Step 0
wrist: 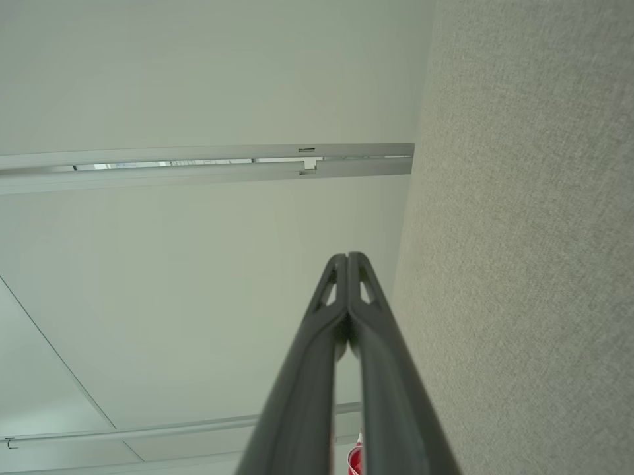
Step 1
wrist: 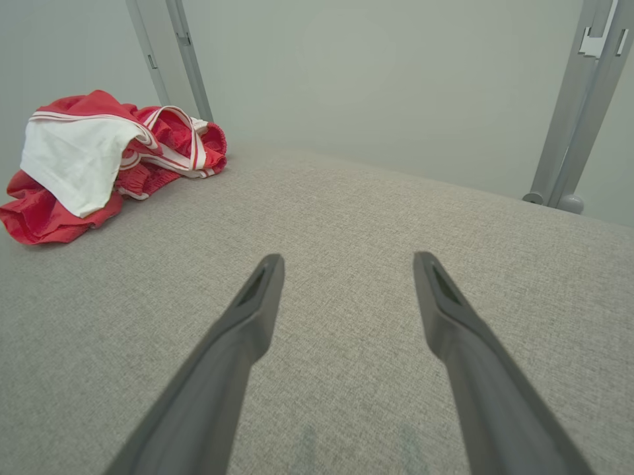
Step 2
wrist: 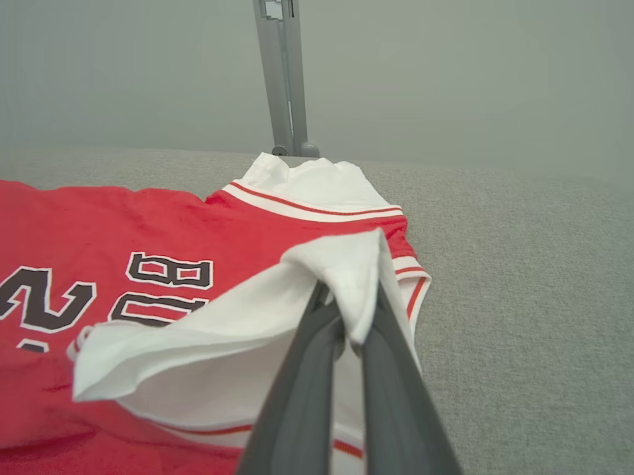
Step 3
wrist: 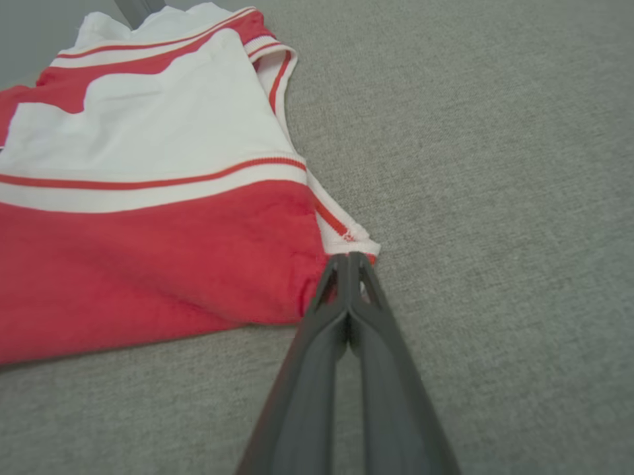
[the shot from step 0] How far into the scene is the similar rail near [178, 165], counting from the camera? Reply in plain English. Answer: Maybe 63.3 centimeters.
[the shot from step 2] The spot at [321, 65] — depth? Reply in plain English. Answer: I'd say 53.3 centimeters.
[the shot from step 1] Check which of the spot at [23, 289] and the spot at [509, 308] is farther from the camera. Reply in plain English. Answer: The spot at [23, 289].
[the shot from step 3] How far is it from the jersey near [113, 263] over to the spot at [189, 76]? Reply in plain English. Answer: About 11.1 centimeters apart.
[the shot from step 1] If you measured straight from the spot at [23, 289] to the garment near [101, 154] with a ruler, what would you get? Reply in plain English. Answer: 13.8 centimeters or so.
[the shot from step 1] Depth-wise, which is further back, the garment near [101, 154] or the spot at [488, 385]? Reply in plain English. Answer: My answer is the garment near [101, 154].
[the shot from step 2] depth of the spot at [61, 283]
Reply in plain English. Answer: Roughly 22.4 centimeters from the viewpoint.
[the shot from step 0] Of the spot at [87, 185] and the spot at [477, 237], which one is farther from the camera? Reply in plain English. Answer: the spot at [87, 185]
